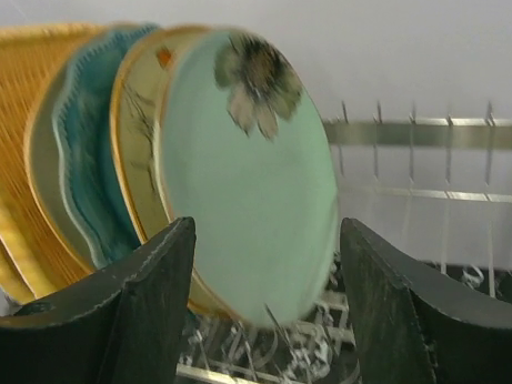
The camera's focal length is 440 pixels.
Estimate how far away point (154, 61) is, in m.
0.264
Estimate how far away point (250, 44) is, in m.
0.300
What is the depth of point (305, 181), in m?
0.339
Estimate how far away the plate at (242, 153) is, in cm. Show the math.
Actual size ≈ 17.9 cm
Edges: (215, 31), (277, 322)
Size in pixels = sqrt((277 - 215)^2 + (322 - 31)^2) = 298 px
Depth = focal length * actual size / size in pixels = 440 * 17.9 / 298 = 26.4 cm
